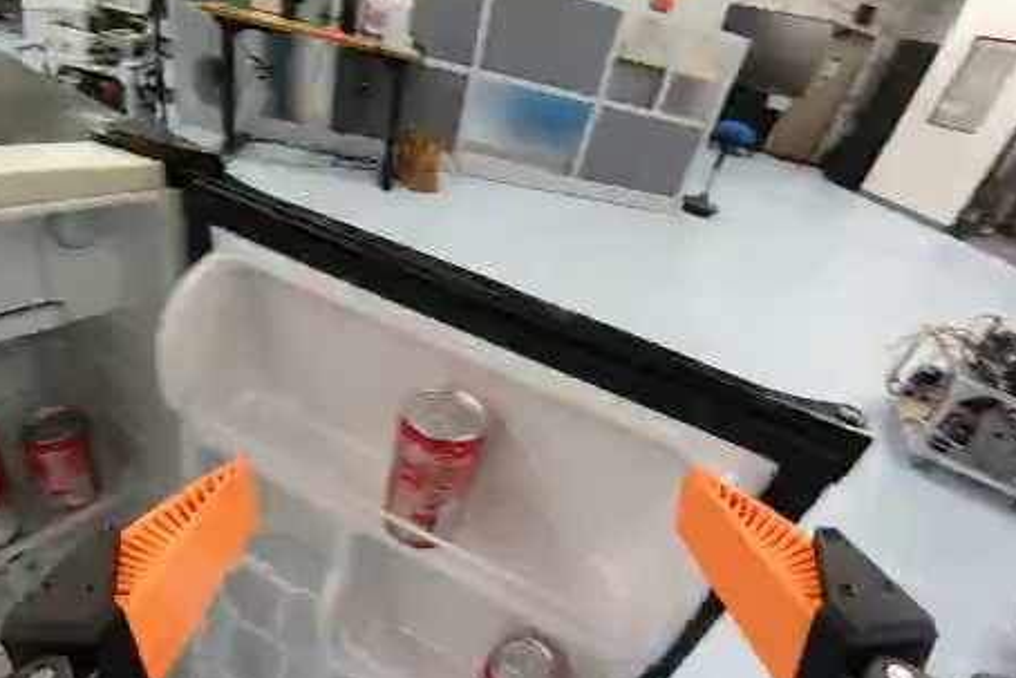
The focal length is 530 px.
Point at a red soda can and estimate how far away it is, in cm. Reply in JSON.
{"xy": [61, 466], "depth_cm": 53.9}
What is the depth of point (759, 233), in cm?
411.7
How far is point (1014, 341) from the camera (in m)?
1.662
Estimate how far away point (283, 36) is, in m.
3.106
